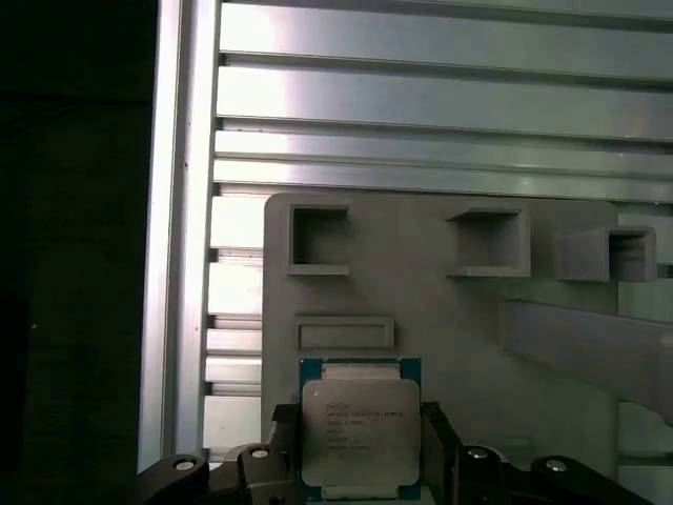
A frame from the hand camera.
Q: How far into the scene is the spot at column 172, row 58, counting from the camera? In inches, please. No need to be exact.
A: 10
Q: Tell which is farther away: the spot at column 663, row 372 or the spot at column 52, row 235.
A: spot at column 52, row 235
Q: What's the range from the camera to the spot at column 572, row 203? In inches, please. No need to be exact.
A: 10
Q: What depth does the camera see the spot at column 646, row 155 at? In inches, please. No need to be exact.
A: 10
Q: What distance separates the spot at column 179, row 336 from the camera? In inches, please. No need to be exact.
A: 10
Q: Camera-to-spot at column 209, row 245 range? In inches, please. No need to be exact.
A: 10
